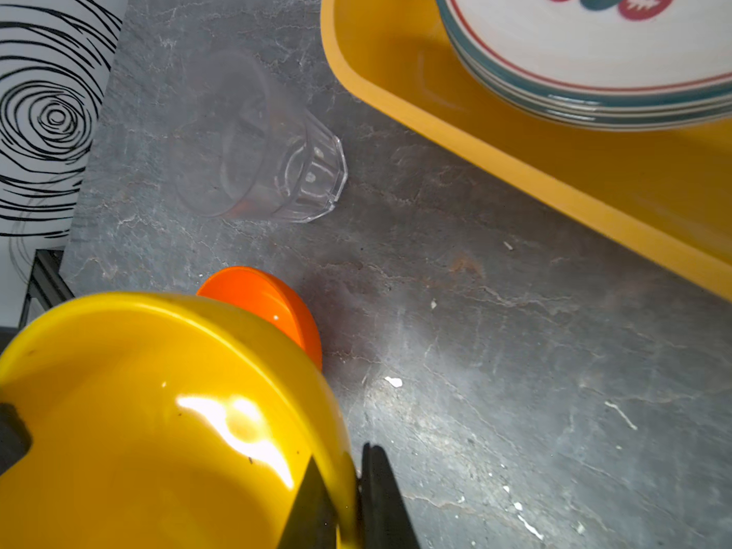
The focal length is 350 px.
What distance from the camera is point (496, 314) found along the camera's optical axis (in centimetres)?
20.2

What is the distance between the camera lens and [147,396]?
4.62 inches

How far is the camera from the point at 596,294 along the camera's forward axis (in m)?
0.181

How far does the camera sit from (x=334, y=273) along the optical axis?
252 millimetres

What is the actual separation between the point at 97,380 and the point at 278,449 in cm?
6.3

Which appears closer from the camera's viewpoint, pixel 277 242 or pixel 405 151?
pixel 405 151

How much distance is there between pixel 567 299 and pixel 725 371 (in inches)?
2.47

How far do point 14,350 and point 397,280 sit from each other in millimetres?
182

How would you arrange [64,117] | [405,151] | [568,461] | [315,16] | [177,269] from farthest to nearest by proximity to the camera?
[64,117] > [177,269] > [315,16] > [405,151] > [568,461]

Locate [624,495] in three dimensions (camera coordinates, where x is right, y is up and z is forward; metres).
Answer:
(0.122, -0.098, 0.176)

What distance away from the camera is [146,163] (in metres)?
0.364

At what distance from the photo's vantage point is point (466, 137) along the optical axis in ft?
0.450

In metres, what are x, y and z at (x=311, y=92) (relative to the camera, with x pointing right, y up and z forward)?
(-0.043, 0.131, 0.262)

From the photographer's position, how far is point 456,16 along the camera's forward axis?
16.7 centimetres

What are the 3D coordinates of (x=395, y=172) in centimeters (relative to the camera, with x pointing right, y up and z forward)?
(1.8, 6.4, 23.0)

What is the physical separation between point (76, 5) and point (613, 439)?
2.129 feet

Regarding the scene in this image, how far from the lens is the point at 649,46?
0.144 m

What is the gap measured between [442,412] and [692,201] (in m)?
0.154

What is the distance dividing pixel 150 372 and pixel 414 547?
97mm

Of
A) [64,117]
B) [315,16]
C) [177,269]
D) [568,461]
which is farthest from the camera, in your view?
[64,117]

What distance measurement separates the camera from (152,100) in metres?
0.359

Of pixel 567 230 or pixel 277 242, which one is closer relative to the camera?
pixel 567 230

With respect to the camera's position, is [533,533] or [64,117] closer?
[533,533]
